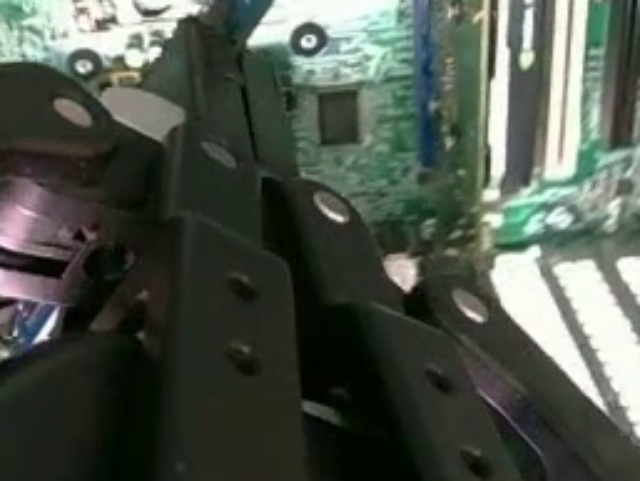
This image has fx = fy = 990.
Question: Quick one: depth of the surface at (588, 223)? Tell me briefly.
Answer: Close to 37.7 cm.

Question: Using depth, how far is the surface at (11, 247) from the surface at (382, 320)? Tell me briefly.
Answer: My estimate is 4.1 cm.

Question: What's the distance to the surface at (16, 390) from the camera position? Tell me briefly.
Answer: 7.6 cm from the camera.

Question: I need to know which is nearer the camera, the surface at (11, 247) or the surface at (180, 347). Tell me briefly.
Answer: Should be the surface at (180, 347).

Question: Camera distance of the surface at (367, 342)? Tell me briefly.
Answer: Somewhere near 10.1 cm.

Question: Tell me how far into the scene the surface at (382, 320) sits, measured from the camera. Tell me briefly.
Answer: 10.4 cm, roughly.

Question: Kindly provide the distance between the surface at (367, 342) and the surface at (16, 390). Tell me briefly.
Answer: About 3.8 cm.

